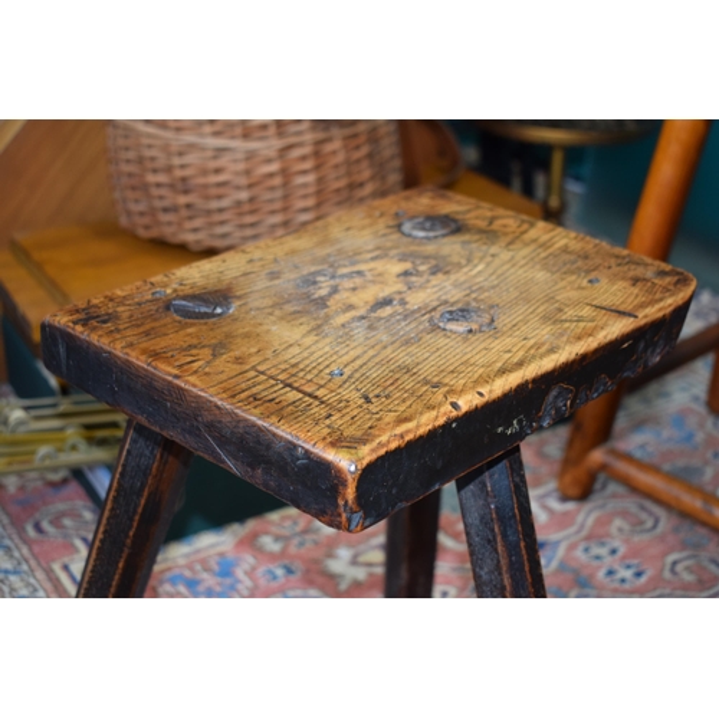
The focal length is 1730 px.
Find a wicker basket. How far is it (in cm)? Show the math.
Pixel: (246, 174)
Endpoints: (114, 186), (399, 163)
Size in the image = sqrt((399 - 114)^2 + (186 - 163)^2) = 286 px
Real size: about 33.0 cm
Depth = focal length * real size / size in the image = 1730 * 33.0 / 286 = 199.6 cm
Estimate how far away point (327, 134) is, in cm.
198.5
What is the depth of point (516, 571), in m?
1.382
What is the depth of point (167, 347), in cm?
131.6
